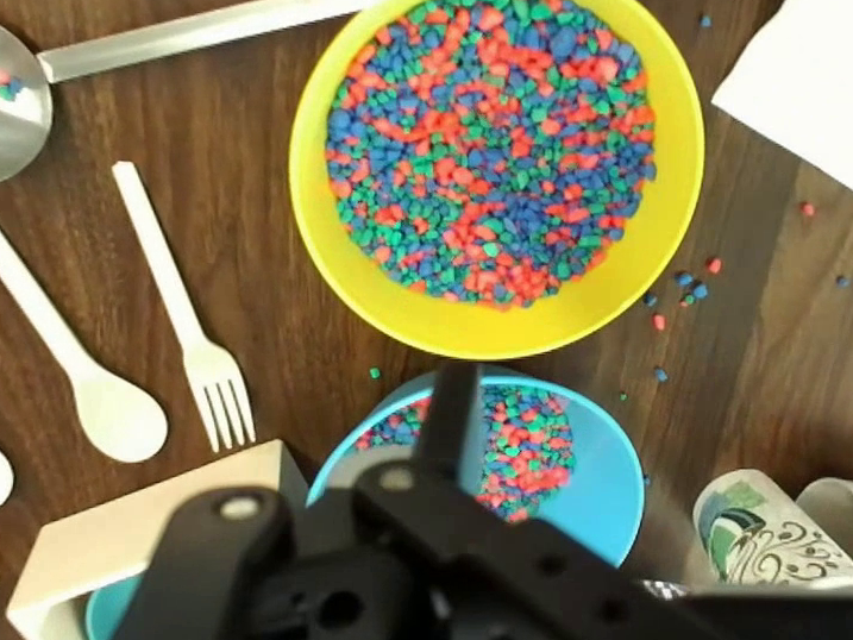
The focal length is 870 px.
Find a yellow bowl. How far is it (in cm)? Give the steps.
Location: (462, 330)
Edges: (321, 271), (674, 45)
Apparent size = sqrt((674 - 321)^2 + (271 - 45)^2) = 419 px
True size ≈ 17.6 cm
Distance = focal length * true size / apparent size = 870 * 17.6 / 419 = 36.5 cm
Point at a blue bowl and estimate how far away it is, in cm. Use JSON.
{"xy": [594, 508], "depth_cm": 49.8}
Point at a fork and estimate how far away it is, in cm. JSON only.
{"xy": [213, 371], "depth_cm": 44.0}
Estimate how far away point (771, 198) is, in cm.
47.7
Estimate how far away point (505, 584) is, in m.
0.087
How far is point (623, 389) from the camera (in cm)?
51.1
